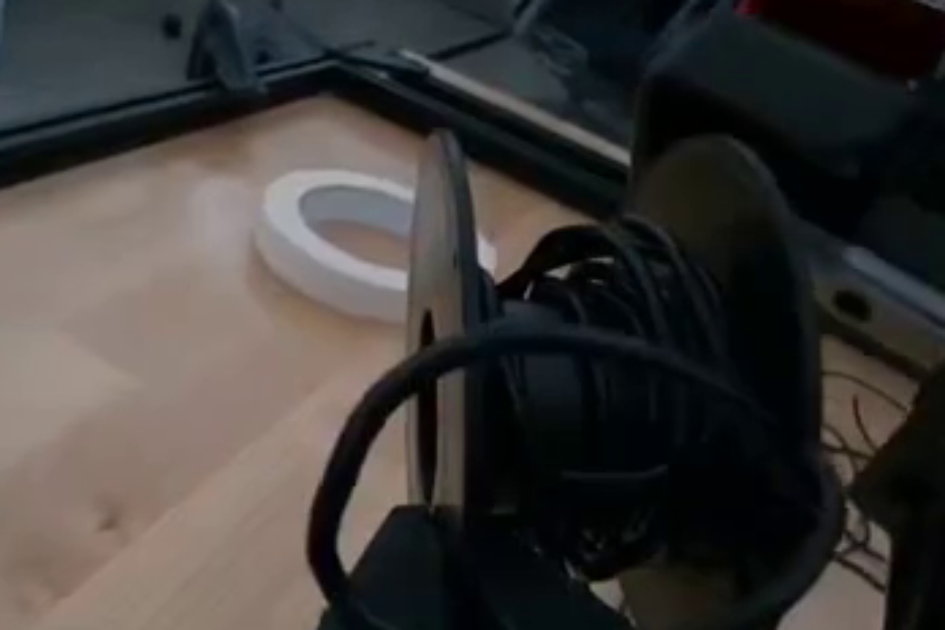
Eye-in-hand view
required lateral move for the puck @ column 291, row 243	Left
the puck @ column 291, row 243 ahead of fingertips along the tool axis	28.3 centimeters
